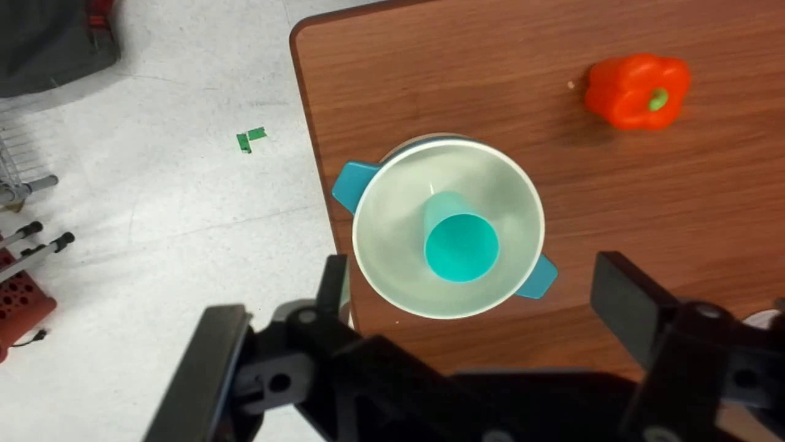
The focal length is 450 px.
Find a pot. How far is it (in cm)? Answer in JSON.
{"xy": [390, 245], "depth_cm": 34.8}
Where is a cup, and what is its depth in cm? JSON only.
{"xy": [463, 245], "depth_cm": 29.3}
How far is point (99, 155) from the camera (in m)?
1.094
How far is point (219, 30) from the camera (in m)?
1.004
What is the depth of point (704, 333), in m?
0.108
